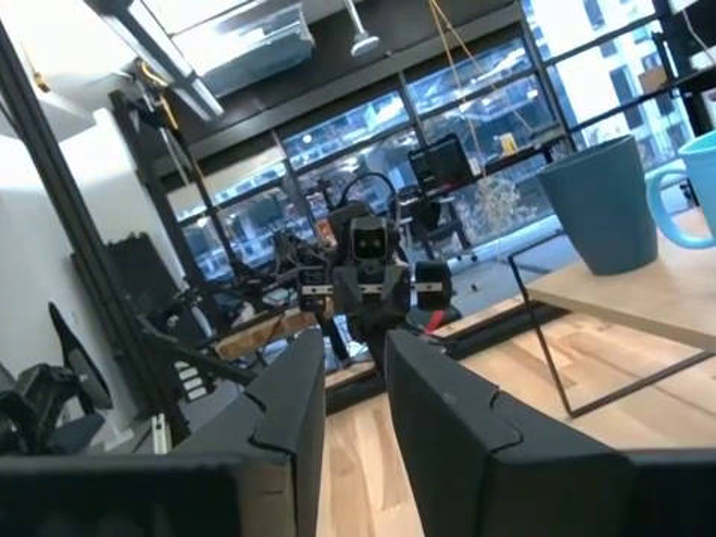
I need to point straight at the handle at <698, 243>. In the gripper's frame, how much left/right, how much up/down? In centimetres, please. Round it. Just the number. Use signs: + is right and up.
[25, -4]
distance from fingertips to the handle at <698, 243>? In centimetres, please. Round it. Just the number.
33
